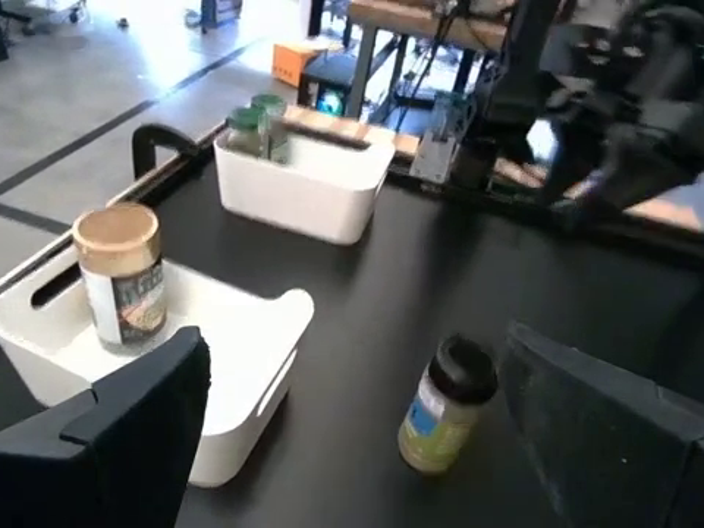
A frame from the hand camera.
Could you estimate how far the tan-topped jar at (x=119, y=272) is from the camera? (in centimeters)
32.1 centimeters
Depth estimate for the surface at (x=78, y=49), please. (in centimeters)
343.1 centimeters
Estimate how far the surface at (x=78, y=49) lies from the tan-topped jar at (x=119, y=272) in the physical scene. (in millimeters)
4011 millimeters
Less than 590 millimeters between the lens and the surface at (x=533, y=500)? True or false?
true
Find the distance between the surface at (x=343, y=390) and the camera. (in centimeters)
40.3 centimeters
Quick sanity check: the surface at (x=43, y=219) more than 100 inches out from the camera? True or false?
false
